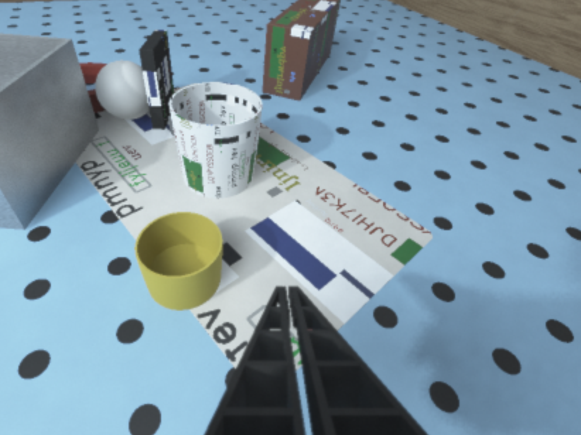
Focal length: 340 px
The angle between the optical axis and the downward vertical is 45 deg.
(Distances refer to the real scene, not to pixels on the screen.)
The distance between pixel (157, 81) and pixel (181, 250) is 0.20 m.
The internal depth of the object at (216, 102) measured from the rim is 0.07 m.
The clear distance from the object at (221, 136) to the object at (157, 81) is 0.07 m.
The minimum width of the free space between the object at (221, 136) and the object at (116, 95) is 0.09 m.
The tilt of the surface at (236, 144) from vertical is 3 deg.
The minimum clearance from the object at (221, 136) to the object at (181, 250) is 0.06 m.
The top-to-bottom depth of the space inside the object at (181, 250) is 0.03 m.
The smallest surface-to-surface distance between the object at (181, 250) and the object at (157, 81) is 0.18 m.
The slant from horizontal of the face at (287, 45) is 90 deg.
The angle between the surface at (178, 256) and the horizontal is 0 deg.
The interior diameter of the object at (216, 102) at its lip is 0.08 m.
